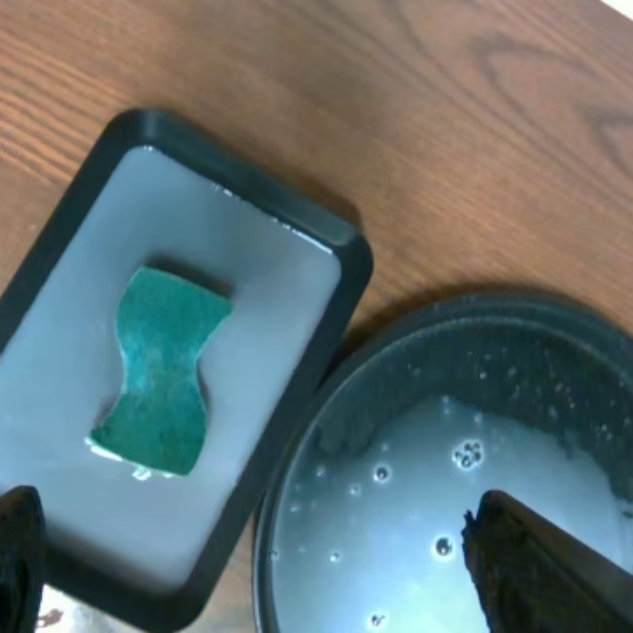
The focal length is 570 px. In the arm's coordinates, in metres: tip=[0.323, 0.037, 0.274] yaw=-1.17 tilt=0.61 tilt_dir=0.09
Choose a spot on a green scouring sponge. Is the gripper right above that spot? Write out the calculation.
Green scouring sponge: pixel (152, 431)
Going straight down, the gripper lands at: (167, 422)
Offset right in the picture ≈ -0.009 m
Offset up in the picture ≈ -0.005 m
Picture right, in the arm's axes = (cos(yaw), sin(yaw)) = (cos(-1.17), sin(-1.17)) = (0.390, -0.921)
Picture up, in the arm's axes = (-sin(yaw), cos(yaw)) = (0.921, 0.390)
Move = offset right * picture right + offset up * picture up = -0.009 * (0.390, -0.921) + (-0.005) * (0.921, 0.390) = (-0.008, 0.006) m
Target = tip + move = (0.323, 0.037) + (-0.008, 0.006) = (0.315, 0.043) m
Distance to move = sqrt((-0.008)^2 + 0.006^2) = 0.010 m
Lined up (within 0.02 m)? 0.010 < 0.02, so yes
